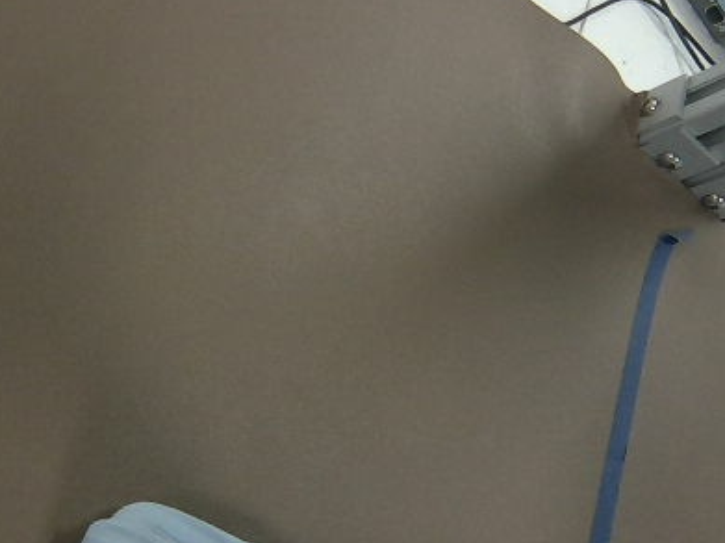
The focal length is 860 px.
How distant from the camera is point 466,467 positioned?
11.80 inches

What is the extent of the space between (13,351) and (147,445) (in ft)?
0.147

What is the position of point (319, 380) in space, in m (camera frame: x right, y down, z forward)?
(-0.014, 0.035, 0.274)

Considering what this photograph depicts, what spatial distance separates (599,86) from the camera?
1.302ft

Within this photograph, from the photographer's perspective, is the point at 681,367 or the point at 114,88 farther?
the point at 681,367

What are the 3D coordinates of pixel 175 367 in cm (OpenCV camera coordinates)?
(-5.4, 2.8, 24.6)

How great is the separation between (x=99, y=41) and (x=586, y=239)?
212mm

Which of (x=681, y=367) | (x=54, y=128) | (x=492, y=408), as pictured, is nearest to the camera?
(x=54, y=128)

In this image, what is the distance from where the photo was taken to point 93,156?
24.7 cm

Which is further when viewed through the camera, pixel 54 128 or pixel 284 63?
pixel 284 63

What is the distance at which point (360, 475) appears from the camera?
27.4 cm

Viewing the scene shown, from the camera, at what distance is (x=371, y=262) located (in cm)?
29.8

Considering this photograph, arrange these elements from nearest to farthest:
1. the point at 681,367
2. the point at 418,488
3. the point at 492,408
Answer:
the point at 418,488, the point at 492,408, the point at 681,367

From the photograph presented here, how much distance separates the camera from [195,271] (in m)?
0.257

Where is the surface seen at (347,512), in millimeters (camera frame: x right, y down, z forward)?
(-5, 74, 268)

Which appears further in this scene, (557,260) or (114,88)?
(557,260)

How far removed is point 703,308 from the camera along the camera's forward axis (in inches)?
15.81

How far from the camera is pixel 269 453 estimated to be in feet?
0.842

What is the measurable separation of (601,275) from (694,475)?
0.090 m

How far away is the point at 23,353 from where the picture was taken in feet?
0.727

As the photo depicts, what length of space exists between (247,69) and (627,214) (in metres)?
0.187

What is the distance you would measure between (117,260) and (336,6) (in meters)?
0.135

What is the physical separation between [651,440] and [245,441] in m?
0.185
